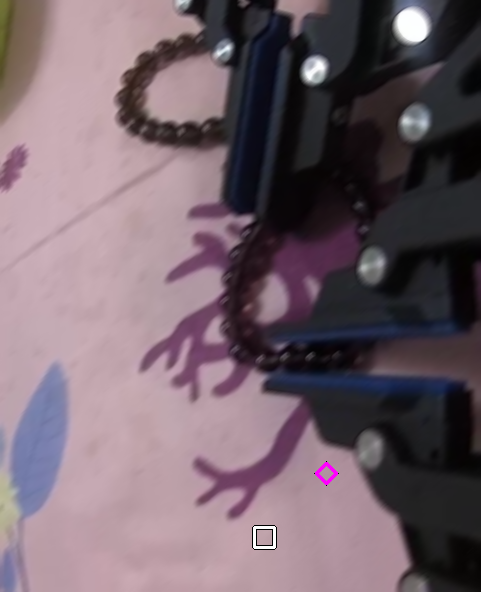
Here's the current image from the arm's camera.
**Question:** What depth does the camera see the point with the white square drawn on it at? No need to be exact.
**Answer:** About 5 in.

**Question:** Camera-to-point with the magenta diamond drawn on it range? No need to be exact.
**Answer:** About 5 in.

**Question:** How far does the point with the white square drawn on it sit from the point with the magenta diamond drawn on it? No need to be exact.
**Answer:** About 1 in.

